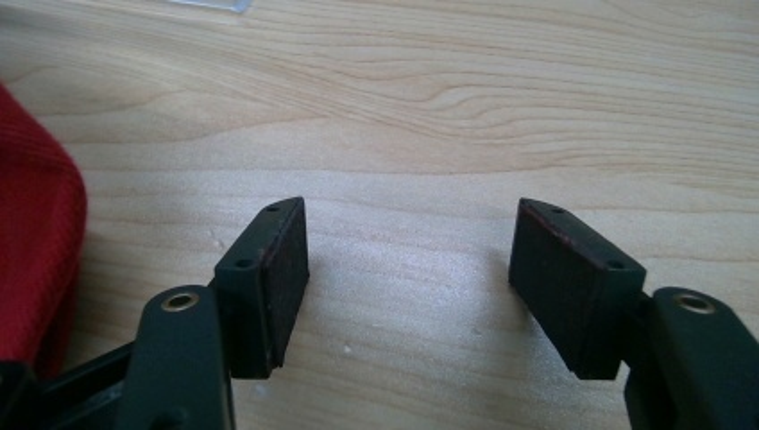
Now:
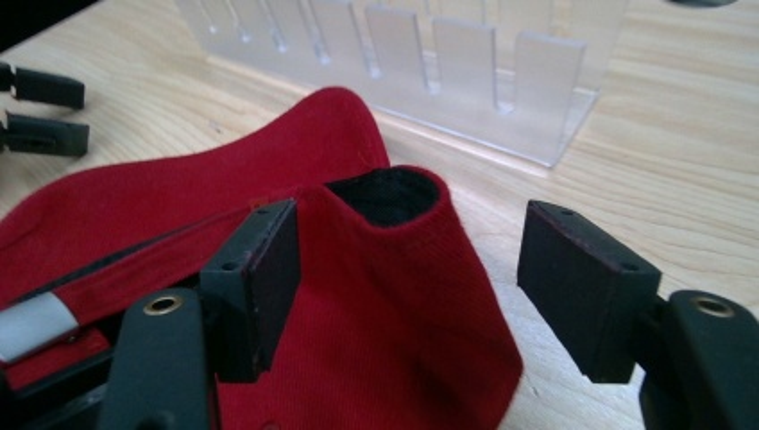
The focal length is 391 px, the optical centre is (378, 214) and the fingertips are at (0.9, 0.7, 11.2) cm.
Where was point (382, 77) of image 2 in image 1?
out of view
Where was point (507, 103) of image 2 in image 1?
out of view
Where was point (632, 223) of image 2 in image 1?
[325, 50]
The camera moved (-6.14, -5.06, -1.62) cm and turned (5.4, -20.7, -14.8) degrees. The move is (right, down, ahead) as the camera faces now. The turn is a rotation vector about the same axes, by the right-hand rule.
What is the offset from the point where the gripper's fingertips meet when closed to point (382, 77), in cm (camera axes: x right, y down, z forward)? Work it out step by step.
Same point in image 1: out of view, so can't triangulate
Depth by eye: about 21.9 cm
Right of the camera = (x - centre x) * depth / focal length = (382 - 378) * 21.9 / 391 = 0.2 cm
Down from the camera = (y - centre y) * depth / focal length = (77 - 214) * 21.9 / 391 = -7.7 cm
From the fingertips = (right, down, depth) - fingertips = (0.2, -7.7, 21.9) - (0.9, 0.7, 11.2) = (-0.7, -8.4, 10.7) cm
Between the fingers? no
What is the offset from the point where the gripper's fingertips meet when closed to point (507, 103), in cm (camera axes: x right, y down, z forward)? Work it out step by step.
Same point in image 1: out of view, so can't triangulate
Depth by eye: about 18.1 cm
Right of the camera = (x - centre x) * depth / focal length = (507 - 378) * 18.1 / 391 = 6.0 cm
Down from the camera = (y - centre y) * depth / focal length = (103 - 214) * 18.1 / 391 = -5.1 cm
From the fingertips = (right, down, depth) - fingertips = (6.0, -5.1, 18.1) - (0.9, 0.7, 11.2) = (5.1, -5.8, 6.9) cm
Between the fingers? no
